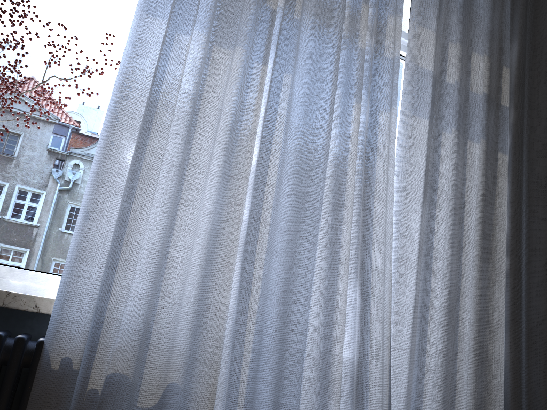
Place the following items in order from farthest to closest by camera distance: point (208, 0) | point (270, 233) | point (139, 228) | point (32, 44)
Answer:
point (32, 44), point (208, 0), point (270, 233), point (139, 228)

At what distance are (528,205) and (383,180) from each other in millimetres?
678

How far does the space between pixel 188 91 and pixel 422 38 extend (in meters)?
0.89

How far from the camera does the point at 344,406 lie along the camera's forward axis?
4.22 ft

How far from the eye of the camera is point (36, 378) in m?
1.06

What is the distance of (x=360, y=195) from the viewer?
56.4 inches

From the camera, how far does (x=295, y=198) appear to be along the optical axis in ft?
4.43

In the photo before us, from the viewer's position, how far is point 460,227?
1544 millimetres

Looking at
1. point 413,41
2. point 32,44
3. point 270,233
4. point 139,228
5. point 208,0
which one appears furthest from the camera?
point 413,41

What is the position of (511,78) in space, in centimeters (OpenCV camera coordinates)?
(91, -51, 181)

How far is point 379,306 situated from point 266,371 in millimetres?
364

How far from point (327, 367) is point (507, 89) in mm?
1222

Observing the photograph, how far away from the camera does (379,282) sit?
1.34 meters

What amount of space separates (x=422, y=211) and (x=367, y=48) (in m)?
0.57

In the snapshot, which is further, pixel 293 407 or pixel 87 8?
pixel 87 8

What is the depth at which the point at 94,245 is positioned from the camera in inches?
44.6

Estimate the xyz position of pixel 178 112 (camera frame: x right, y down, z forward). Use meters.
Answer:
(-0.26, -0.27, 1.29)

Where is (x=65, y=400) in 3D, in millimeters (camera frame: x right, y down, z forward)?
(-465, 419, 1058)

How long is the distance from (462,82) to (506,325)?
85 cm

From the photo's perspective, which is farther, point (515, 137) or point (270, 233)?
point (515, 137)

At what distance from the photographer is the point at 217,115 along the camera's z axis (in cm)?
129

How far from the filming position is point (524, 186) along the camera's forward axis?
5.54 ft

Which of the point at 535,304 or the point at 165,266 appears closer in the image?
the point at 165,266
